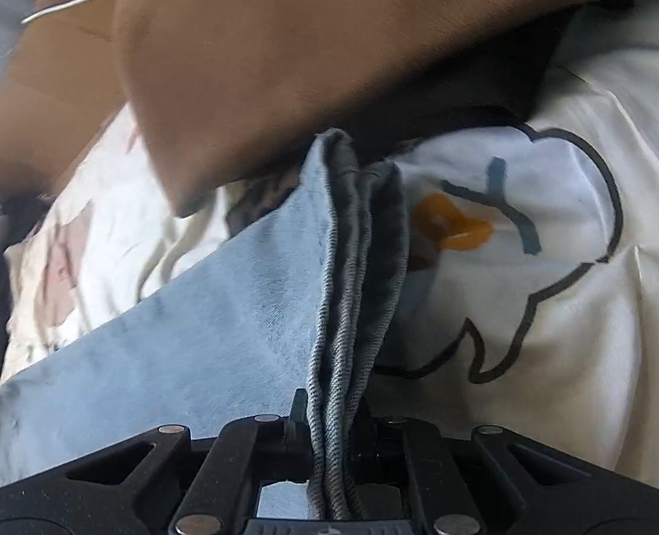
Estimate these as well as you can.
Q1. How far off is the surface at (639, 330) from whoever took this picture? (in meters) No need to be exact.
A1. 0.12 metres

Q2. Let me check the distance from the brown garment at (366, 13) to the surface at (486, 60). (in meters) No need to be exact.
A2. 0.06 metres

Q3. Let me know the depth of the surface at (310, 22). (in meters) No need to be exact.
A3. 0.19 metres

